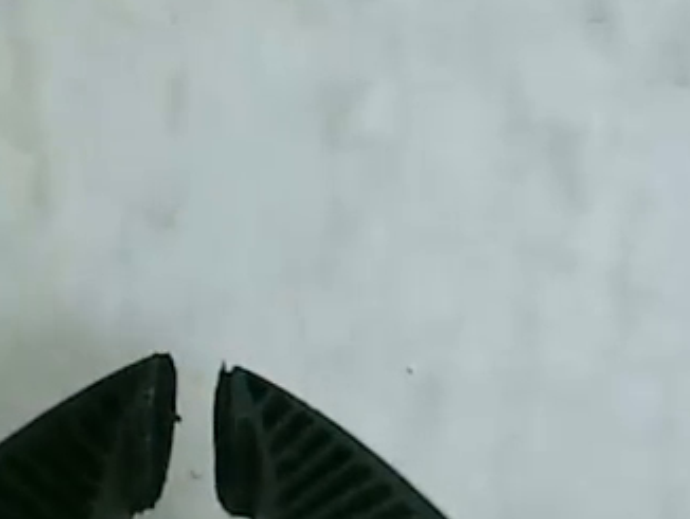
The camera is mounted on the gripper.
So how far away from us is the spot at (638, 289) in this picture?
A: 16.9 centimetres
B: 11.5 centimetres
A: 16.9 centimetres

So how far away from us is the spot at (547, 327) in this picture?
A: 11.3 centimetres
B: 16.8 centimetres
B: 16.8 centimetres

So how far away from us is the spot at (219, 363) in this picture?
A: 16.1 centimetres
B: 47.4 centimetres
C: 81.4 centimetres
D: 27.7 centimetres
A: 16.1 centimetres

